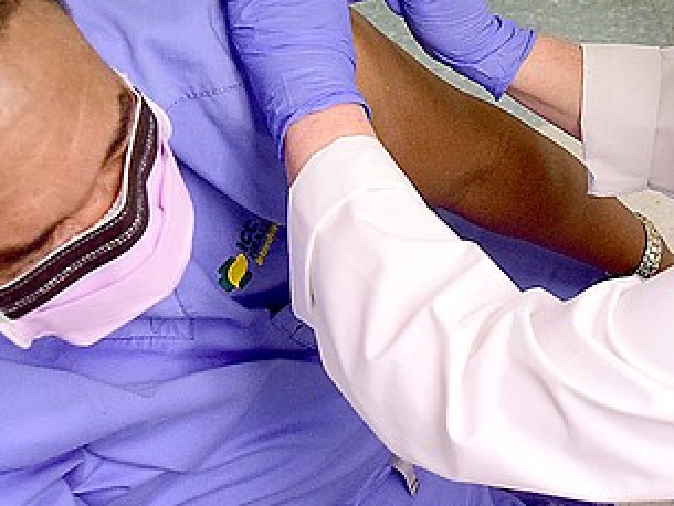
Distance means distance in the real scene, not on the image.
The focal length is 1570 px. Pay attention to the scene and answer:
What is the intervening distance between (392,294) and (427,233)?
0.18 feet

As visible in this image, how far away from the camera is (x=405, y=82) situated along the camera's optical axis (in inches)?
54.4

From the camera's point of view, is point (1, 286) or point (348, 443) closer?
point (1, 286)

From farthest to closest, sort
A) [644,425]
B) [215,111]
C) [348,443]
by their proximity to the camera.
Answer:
1. [348,443]
2. [215,111]
3. [644,425]

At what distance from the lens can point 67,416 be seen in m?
1.18

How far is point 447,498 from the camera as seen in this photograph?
5.25ft

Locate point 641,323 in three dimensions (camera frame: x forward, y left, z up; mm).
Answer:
(1025, -200, -47)

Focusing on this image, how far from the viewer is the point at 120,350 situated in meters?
1.22

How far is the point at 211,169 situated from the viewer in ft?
3.98

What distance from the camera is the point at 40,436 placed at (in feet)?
3.84

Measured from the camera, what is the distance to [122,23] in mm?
1170

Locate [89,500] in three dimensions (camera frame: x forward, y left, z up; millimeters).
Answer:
(1312, 198, -198)

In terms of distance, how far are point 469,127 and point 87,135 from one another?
0.48 meters

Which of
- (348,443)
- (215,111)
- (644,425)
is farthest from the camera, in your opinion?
(348,443)

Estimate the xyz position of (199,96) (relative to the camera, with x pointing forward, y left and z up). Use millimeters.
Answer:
(1206, 104, 120)

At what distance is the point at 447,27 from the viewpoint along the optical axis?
140cm

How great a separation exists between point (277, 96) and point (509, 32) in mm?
374

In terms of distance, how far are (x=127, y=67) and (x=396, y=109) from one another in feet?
0.94

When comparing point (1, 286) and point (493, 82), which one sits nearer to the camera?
point (1, 286)

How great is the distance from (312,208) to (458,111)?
332 millimetres

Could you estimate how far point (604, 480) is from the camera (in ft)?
3.50

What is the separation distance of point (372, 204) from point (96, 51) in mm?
220

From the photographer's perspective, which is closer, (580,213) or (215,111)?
(215,111)
